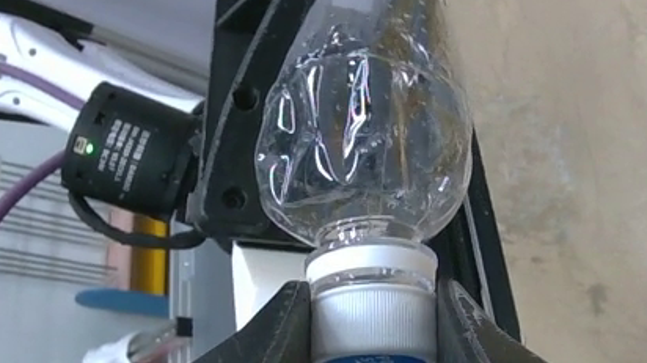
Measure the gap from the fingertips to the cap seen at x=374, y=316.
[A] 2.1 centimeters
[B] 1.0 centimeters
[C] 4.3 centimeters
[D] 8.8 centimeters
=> [A]
